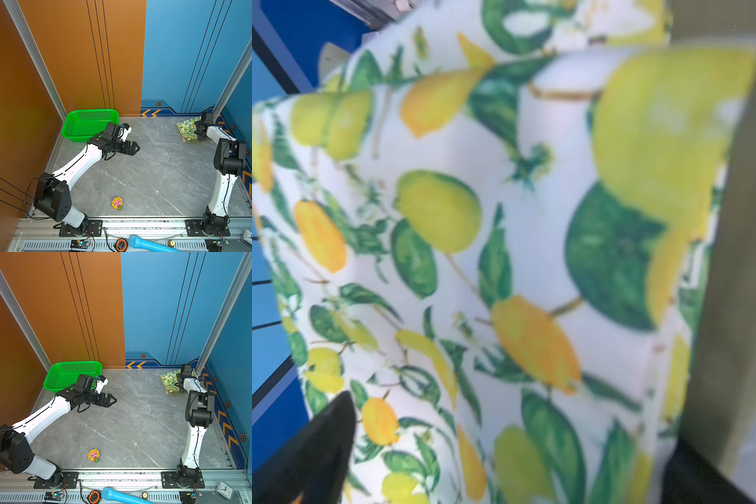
tool tip to the lemon skirt at pixel <484, 219>, in tool frame Approximately 1 mm right, 65 mm up and 6 mm back.
